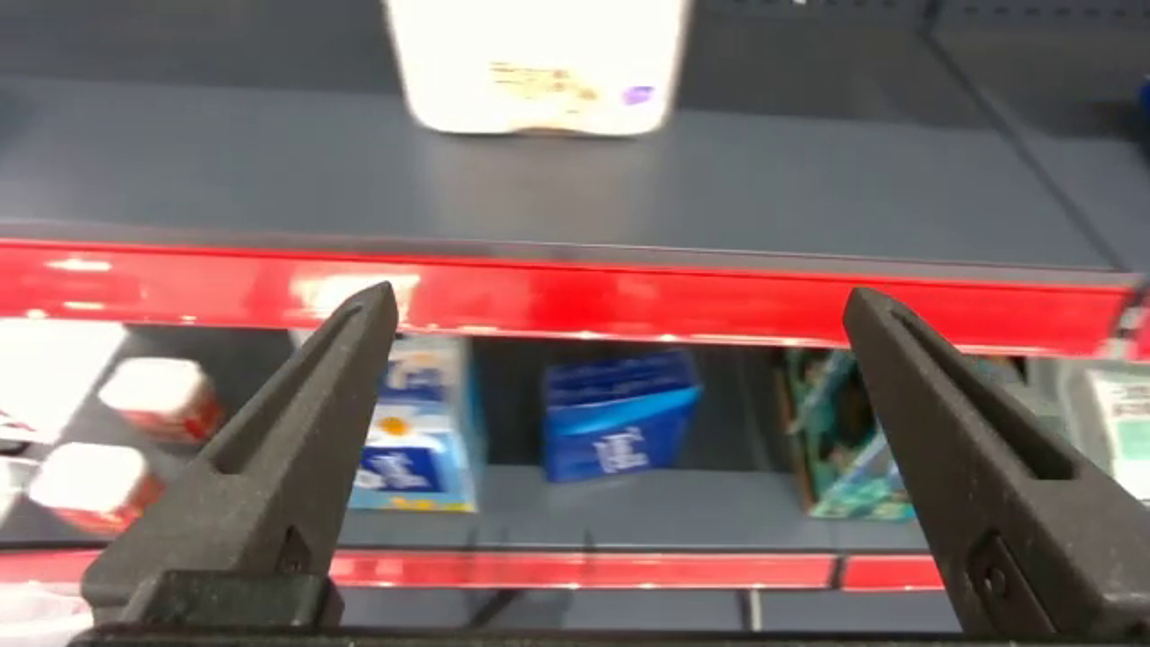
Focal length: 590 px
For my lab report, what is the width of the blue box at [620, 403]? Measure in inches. 5.6 in
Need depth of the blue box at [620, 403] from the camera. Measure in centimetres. 53.2 cm
